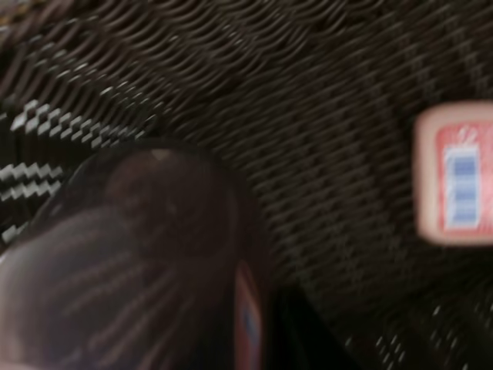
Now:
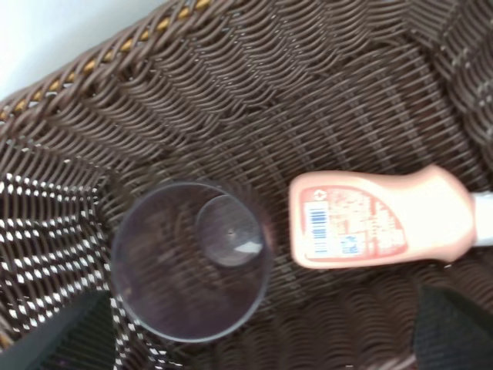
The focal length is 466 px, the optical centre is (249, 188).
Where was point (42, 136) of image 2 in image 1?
[74, 47]
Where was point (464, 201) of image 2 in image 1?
out of view
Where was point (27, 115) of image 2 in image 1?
[54, 8]
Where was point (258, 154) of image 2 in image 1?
[359, 84]
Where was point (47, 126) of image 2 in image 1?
[80, 33]
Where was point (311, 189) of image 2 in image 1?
[453, 126]
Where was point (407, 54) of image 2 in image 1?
out of view
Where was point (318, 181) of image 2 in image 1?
[462, 115]
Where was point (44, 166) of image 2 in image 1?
[76, 95]
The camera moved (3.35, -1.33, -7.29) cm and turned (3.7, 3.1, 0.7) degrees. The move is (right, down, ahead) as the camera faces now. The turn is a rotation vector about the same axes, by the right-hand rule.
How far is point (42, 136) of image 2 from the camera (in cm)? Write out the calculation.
In image 1: (74, 47)
Lens distortion: small
With the camera's turn undone = (74, 47) rotated by (-3.7, -3.1, -0.7) degrees = (46, 79)
Disparity in y = 79 - 136 = -57 px
Pixels from centre = 79 - 188 = -109 px
Depth = (focal length * move down - pixels from centre * move ahead) / disparity = (466 * (-1.33) - (-109) * (-7.29)) / (-57) = (-619.78 - 794.61) / (-57) = -1414.39 / (-57) = 24.8 cm
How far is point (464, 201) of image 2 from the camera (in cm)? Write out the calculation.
In image 1: out of view, so can't triangulate
Depth ≈ 24.5 cm
